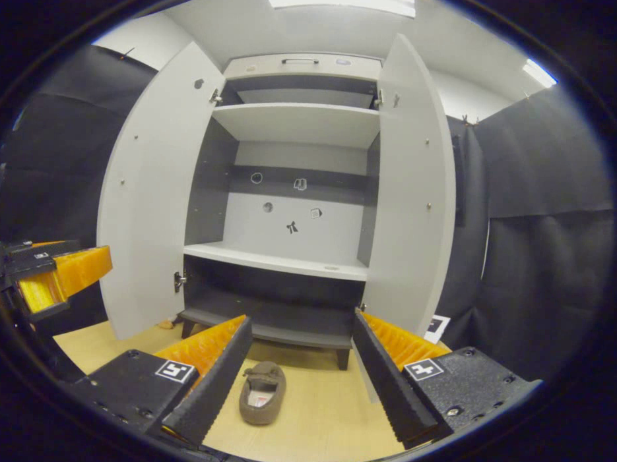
What's the depth of point <455, 141> in this frame? Use inches. Digits only.
Answer:
36.5
So how far away from us is point <194, 277> in this picture? Use inches. Digits only.
Answer:
21.6
depth from camera for point <215, 249>
Use inches. Digits only.
Answer:
21.1
Estimate depth: point <346, 250>. Use inches. Digits only.
Answer:
28.4
Point <424, 209> is how far from the camera? Use inches. Digits only.
Answer:
9.1
Please give distance of point <346, 250> from point <215, 249>. Use inches. Digits only.
Answer:
16.9
What depth does the camera see point <381, 366> at? Use inches. Digits only.
Answer:
3.3
From the camera, how far is point <457, 206>? Use inches. Digits only.
Answer:
35.6
